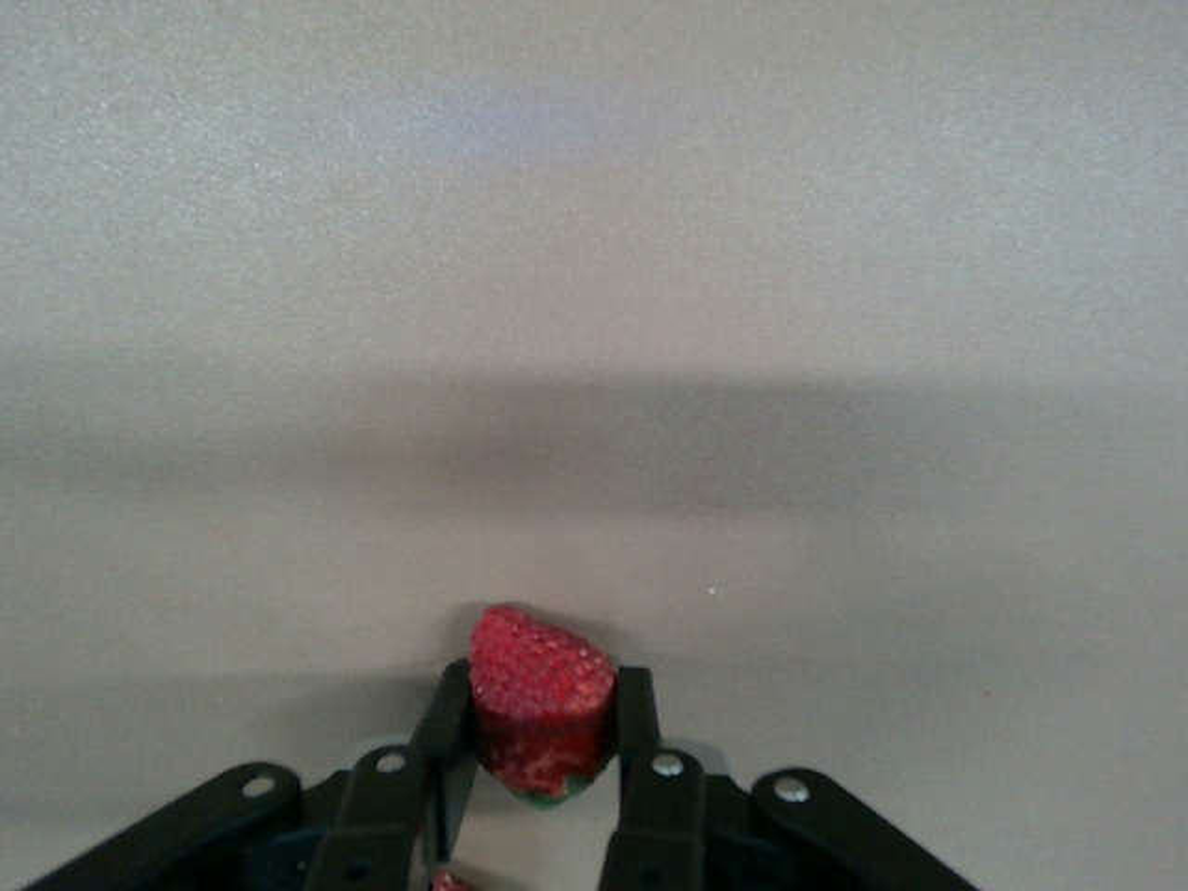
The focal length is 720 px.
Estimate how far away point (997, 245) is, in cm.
15.6
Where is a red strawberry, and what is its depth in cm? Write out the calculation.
Location: (542, 682)
Edge pixels: (532, 800), (545, 624)
Size in the image = sqrt((545 - 532)**2 + (800 - 624)**2) = 176 px
Actual size ~ 3.3 cm
Depth = focal length * actual size / size in the image = 720 * 3.3 / 176 = 13.5 cm
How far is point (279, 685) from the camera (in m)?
0.15
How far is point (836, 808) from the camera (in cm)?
10.5
